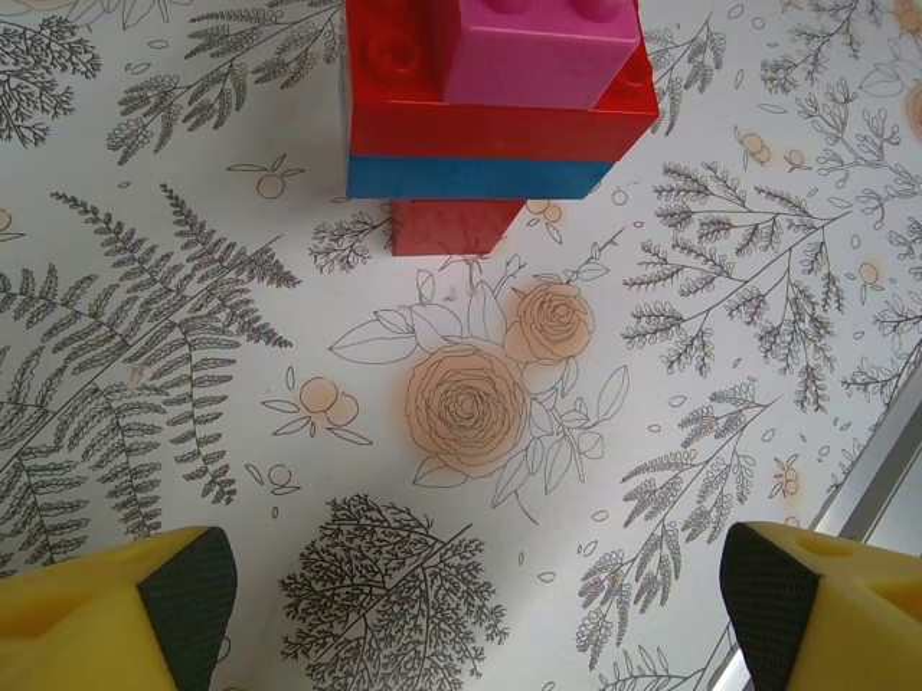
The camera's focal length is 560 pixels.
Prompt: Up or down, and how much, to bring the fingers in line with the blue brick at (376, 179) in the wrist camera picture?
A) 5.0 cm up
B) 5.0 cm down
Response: A)

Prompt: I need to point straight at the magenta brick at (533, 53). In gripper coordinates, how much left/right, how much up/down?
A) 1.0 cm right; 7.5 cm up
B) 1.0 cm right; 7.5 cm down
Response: A)

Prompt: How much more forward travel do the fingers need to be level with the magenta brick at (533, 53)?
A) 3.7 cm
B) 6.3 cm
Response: A)

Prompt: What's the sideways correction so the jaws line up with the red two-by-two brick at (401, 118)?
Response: 1.4 cm left

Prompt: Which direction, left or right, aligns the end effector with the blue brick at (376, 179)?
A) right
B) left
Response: B)

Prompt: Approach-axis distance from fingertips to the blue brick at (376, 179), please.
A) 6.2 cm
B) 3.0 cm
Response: A)

